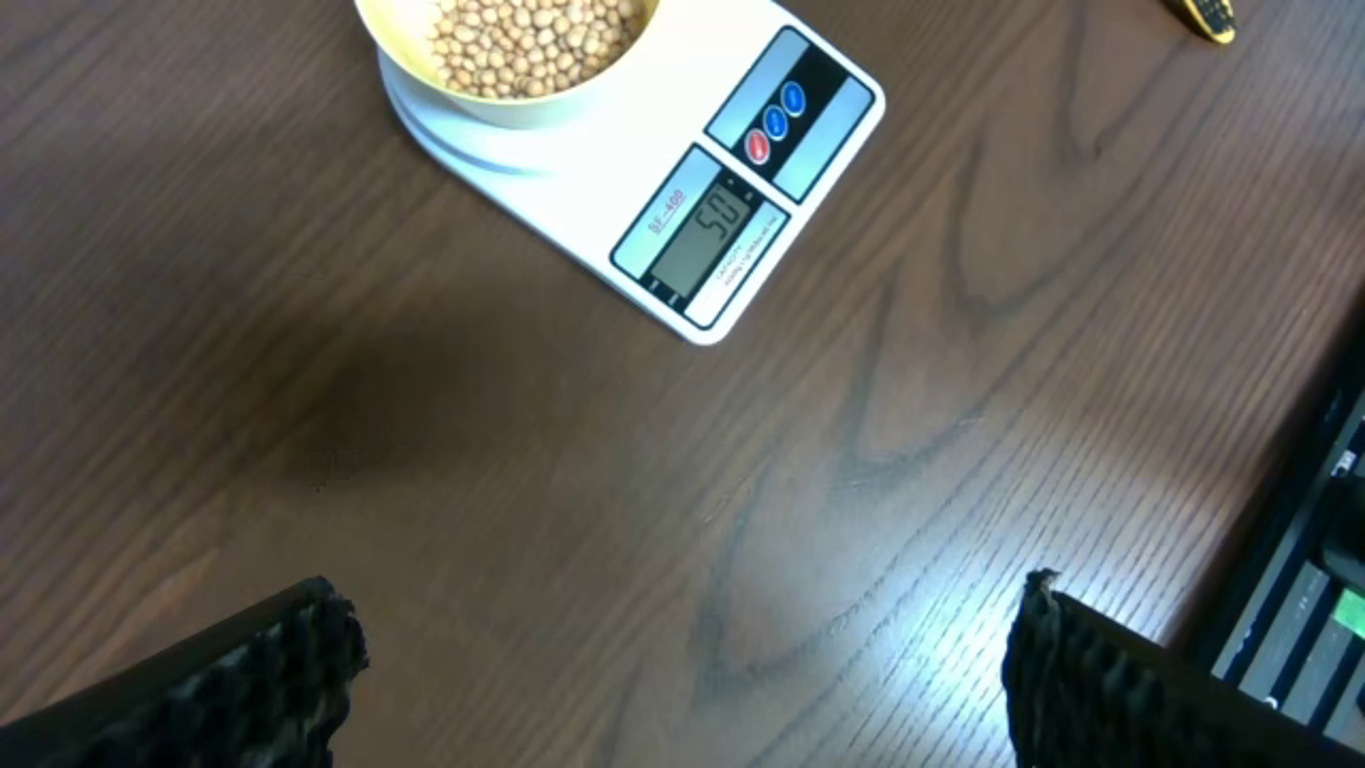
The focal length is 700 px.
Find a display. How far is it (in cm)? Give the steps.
Position in the image: (721, 212)
Edge pixels: (668, 287), (735, 195)
Span in the image = √((735 - 668)² + (287 - 195)²) = 114 px
Physical span ≈ 5.2 cm
Depth = focal length · physical span / span in the image = 700 · 5.2 / 114 = 31.9 cm
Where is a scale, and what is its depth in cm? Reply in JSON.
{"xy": [670, 184], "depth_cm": 31.0}
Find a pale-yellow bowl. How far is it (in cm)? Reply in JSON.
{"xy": [527, 114], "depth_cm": 26.6}
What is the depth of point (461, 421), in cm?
31.5
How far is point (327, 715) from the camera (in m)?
0.094
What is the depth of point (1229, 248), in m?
0.339
